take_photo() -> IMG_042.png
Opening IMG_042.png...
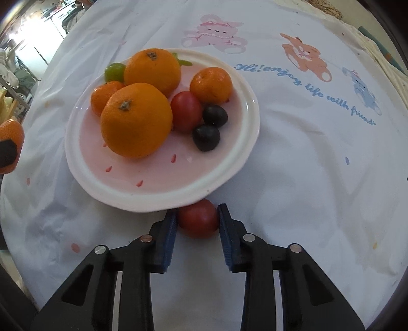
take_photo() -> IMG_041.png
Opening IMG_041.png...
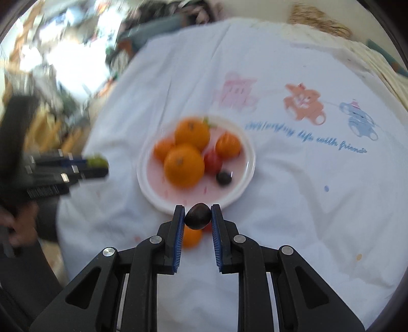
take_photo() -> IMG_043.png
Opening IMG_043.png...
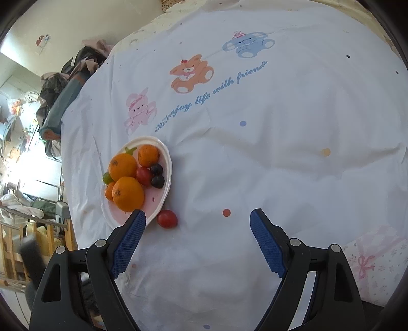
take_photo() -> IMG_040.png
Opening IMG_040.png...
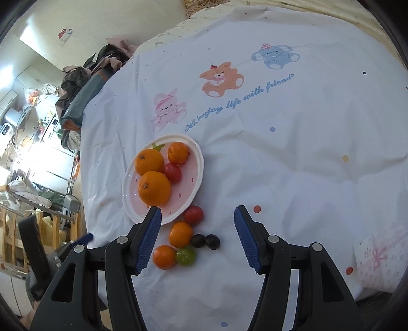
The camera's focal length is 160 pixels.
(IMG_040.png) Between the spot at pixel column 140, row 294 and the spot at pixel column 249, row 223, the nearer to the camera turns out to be the spot at pixel column 249, row 223.
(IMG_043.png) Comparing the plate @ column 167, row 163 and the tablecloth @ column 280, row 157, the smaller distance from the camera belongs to the tablecloth.
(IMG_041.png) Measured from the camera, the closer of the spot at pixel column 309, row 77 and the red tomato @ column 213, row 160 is the red tomato @ column 213, row 160.
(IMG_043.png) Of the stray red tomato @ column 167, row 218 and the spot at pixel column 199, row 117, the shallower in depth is the stray red tomato @ column 167, row 218.
